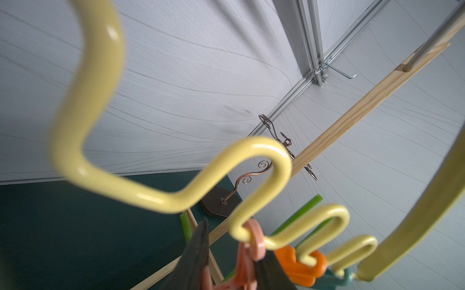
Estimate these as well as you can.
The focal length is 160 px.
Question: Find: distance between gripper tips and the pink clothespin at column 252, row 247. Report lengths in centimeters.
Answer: 2.5

